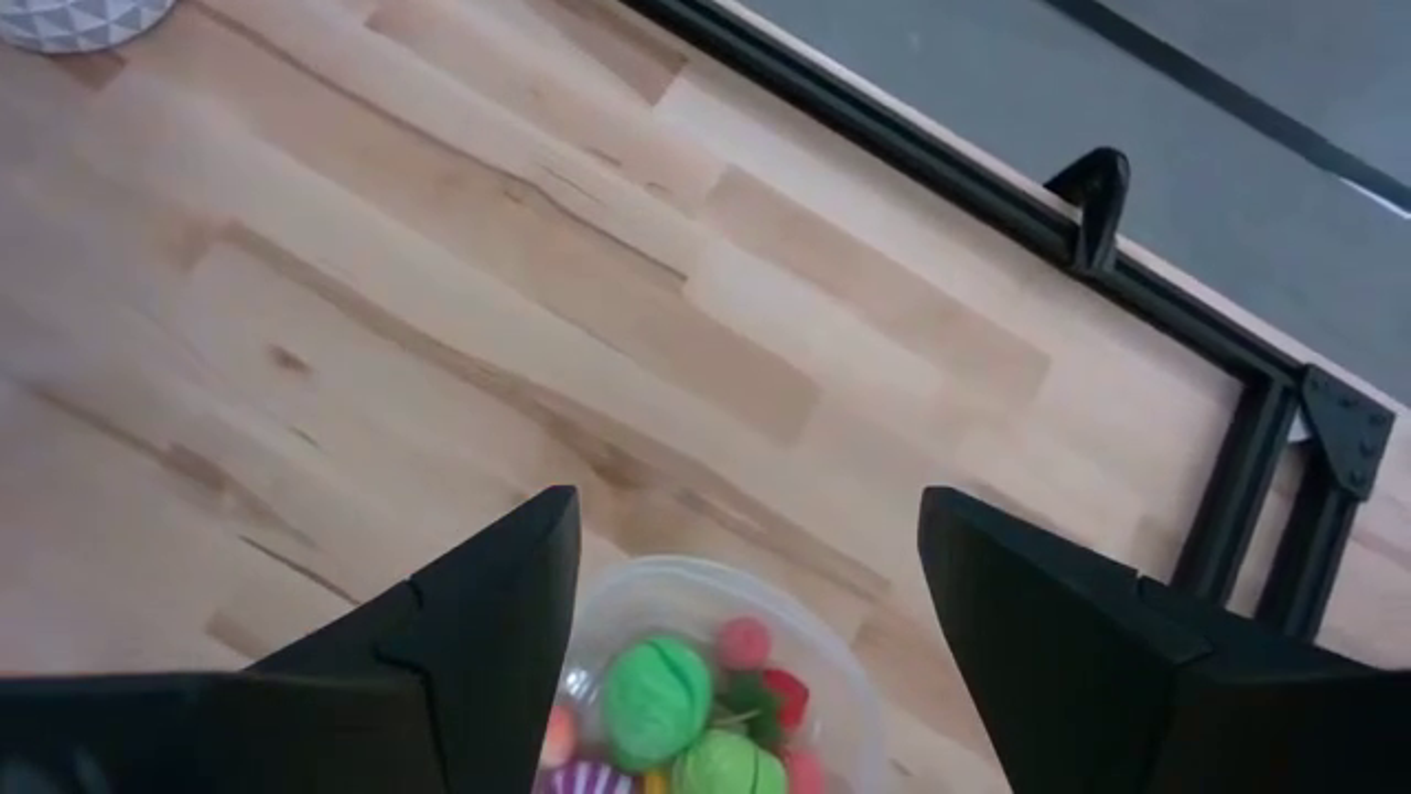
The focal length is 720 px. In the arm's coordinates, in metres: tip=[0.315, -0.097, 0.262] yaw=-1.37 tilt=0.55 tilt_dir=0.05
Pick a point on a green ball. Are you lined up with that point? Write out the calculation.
Green ball: pixel (658, 693)
Where the gripper would land: (675, 530)
Gap right in the image ≈ -0.009 m
Gap up in the image ≈ -0.072 m
Image right, in the arm's axes = (cos(yaw), sin(yaw)) = (cos(-1.37), sin(-1.37)) = (0.199, -0.980)
Image up, in the arm's axes = (-sin(yaw), cos(yaw)) = (0.980, 0.199)
Move = gap right × image right + gap up × image up = -0.009 × (0.199, -0.980) + (-0.072) × (0.980, 0.199) = (-0.072, -0.006) m
New position = tip + move = (0.315, -0.097) + (-0.072, -0.006) = (0.243, -0.103) m
Length of the move = √((-0.072)² + (-0.006)²) = 0.072 m
Lined up (within 0.02 m)? 0.072 ≥ 0.02, so no
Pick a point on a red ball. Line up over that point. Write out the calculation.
Red ball: pixel (741, 640)
Where the gripper would land: (675, 530)
Gap right in the image ≈ 0.030 m
Gap up in the image ≈ -0.052 m
Image right, in the arm's axes = (cos(yaw), sin(yaw)) = (cos(-1.37), sin(-1.37)) = (0.199, -0.980)
Image up, in the arm's axes = (-sin(yaw), cos(yaw)) = (0.980, 0.199)
Move = gap right × image right + gap up × image up = 0.030 × (0.199, -0.980) + (-0.052) × (0.980, 0.199) = (-0.045, -0.040) m
New position = tip + move = (0.315, -0.097) + (-0.045, -0.040) = (0.270, -0.137) m
Length of the move = √((-0.045)² + (-0.040)²) = 0.060 m
Lined up before the move (within 0.02 m)? 0.060 ≥ 0.02, so no
